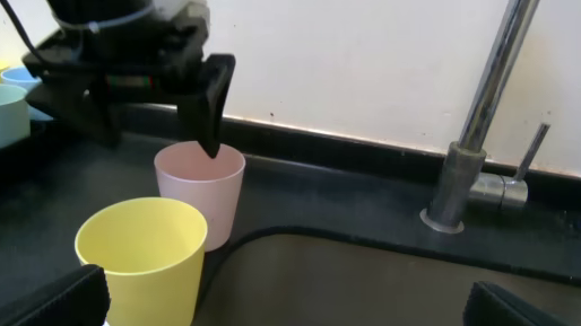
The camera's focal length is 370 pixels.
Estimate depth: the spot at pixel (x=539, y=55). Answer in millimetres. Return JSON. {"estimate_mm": 428}
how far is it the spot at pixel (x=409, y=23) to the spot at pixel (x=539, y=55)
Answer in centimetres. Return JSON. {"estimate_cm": 15.4}
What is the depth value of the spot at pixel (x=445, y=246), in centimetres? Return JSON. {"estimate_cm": 37.8}
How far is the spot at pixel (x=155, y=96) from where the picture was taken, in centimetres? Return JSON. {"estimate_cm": 22.7}
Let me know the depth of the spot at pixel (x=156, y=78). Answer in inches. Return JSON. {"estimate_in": 8.6}
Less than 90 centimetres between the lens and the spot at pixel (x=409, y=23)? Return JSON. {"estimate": true}
